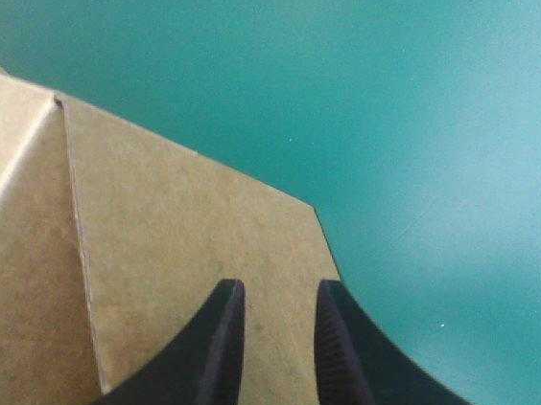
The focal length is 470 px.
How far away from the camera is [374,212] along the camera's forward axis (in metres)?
0.266

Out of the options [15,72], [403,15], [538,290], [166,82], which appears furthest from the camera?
[15,72]

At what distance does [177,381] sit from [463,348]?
0.662 feet

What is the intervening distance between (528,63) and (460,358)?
153 millimetres

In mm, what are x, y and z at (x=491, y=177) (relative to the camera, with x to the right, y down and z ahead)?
(113, -13, 242)

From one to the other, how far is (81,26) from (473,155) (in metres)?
0.323

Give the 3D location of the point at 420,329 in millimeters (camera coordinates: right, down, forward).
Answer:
(78, 66, 248)

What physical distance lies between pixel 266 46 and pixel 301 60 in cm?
2.9

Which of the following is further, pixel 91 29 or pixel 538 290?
pixel 91 29

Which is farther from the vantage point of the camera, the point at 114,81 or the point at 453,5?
the point at 114,81

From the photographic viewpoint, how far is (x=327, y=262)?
25.8cm

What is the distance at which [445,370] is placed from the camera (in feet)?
0.789

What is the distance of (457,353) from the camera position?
0.239 metres

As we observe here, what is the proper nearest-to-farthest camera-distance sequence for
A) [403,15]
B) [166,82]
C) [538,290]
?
[538,290] < [403,15] < [166,82]

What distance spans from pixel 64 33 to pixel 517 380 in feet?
1.330

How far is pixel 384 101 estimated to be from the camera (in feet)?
0.891

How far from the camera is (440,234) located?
0.249m

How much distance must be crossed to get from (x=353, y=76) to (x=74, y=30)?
0.820 feet

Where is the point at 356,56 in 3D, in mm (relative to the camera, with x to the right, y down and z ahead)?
(51, -87, 282)

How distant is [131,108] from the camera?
1.165 ft

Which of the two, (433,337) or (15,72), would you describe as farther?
(15,72)

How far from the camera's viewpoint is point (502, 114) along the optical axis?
0.800 ft

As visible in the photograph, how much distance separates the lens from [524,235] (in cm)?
23.3
